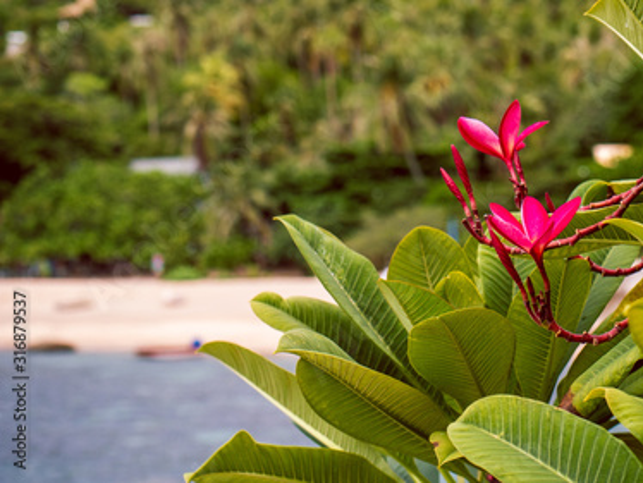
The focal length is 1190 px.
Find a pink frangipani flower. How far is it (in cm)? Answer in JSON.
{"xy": [533, 224], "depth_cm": 89.0}
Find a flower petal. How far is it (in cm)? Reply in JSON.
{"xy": [509, 129], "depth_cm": 95.8}
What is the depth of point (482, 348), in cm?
95.0
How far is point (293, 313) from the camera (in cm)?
107.3
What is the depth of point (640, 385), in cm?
101.0
